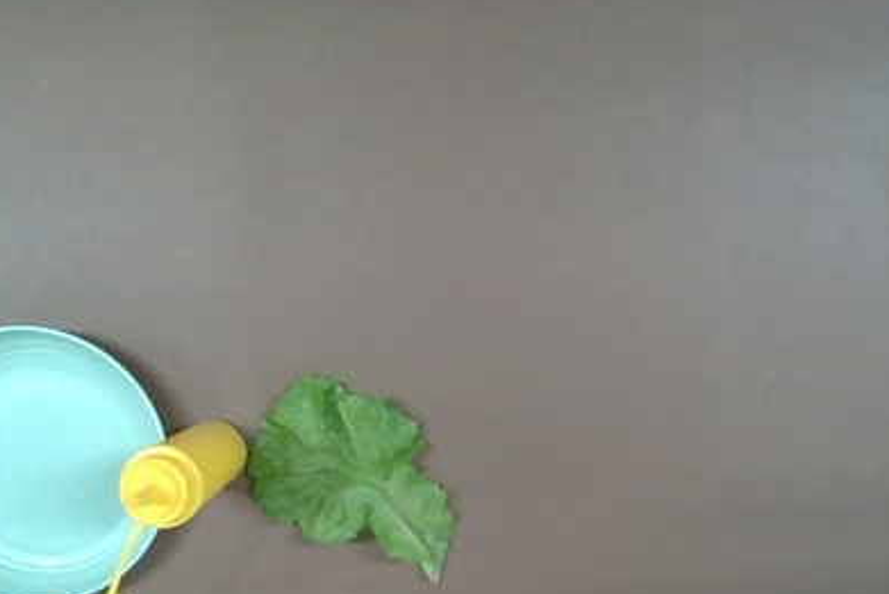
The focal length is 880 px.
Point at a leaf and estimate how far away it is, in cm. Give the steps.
Pixel: (333, 458)
Edge pixels: (258, 438), (446, 500)
Apparent span = √((446 − 258)² + (500 − 438)²) = 198 px
Actual span ≈ 14.1 cm
Depth = focal length × actual span / apparent span = 880 × 14.1 / 198 = 62.7 cm
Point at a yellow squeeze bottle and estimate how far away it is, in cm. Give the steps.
Pixel: (171, 476)
Edge pixels: (121, 479), (175, 527)
Apparent span = √((175 − 121)² + (527 − 479)²) = 72 px
Actual span ≈ 4.0 cm
Depth = focal length × actual span / apparent span = 880 × 4.0 / 72 = 48.9 cm
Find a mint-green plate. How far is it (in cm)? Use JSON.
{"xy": [19, 424], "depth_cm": 62.9}
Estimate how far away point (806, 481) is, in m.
0.629
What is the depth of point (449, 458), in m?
0.632
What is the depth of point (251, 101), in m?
0.600
